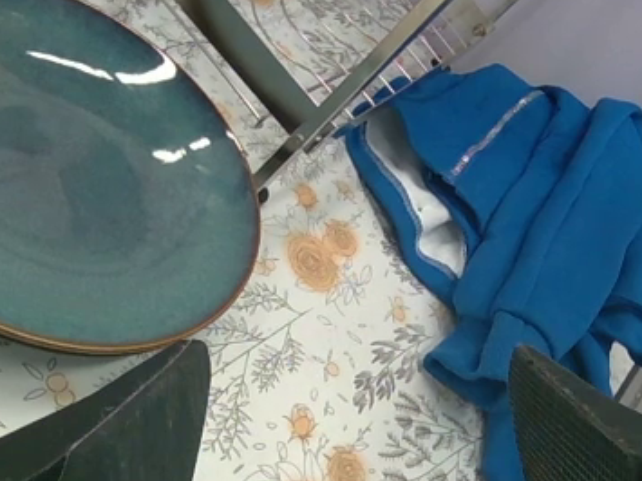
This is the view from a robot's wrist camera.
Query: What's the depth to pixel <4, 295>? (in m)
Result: Approximately 0.294 metres.
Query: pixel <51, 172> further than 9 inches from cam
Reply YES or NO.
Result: YES.
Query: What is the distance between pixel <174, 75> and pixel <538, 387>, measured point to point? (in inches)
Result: Approximately 13.8 inches.
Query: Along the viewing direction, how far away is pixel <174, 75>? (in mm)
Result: Approximately 424 millimetres.
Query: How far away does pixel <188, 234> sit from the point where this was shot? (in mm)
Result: Approximately 382 millimetres.
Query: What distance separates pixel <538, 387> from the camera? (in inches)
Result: Approximately 4.7 inches.
